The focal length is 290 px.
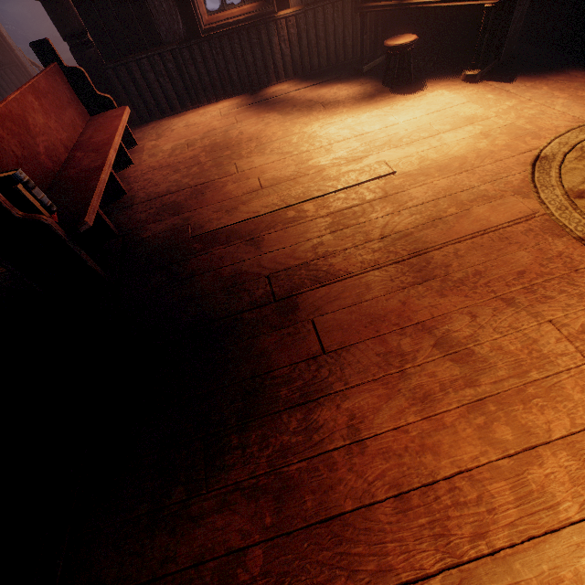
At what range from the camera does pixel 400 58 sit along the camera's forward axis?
3830mm

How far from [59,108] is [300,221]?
3.12m

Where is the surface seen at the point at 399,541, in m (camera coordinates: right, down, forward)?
(0.42, 0.98, 1.15)

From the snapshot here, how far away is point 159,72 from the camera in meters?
4.57

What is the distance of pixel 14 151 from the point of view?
2.40 m

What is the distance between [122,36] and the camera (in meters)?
4.21

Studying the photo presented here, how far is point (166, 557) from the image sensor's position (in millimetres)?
1249

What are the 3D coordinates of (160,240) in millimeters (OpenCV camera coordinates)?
(-1233, -482, 2730)

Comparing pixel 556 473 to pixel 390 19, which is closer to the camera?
pixel 556 473

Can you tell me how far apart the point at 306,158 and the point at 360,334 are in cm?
228

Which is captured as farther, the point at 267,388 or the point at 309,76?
the point at 309,76

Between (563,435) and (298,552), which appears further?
(563,435)

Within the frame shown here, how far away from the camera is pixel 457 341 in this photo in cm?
162

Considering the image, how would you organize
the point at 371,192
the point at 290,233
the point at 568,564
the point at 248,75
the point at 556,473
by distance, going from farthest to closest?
the point at 248,75 → the point at 371,192 → the point at 290,233 → the point at 556,473 → the point at 568,564

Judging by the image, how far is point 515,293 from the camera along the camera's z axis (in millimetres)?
1733

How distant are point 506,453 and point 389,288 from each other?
1.02 m

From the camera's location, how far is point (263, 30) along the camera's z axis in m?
4.52

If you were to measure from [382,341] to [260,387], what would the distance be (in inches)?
29.3

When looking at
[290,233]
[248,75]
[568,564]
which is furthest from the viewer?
[248,75]

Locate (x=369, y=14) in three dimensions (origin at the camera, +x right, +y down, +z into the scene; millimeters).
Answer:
(1243, -4479, 4707)

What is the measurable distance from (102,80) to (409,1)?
449 cm

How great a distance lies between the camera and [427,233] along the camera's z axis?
7.07 ft

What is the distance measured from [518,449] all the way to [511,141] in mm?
2763
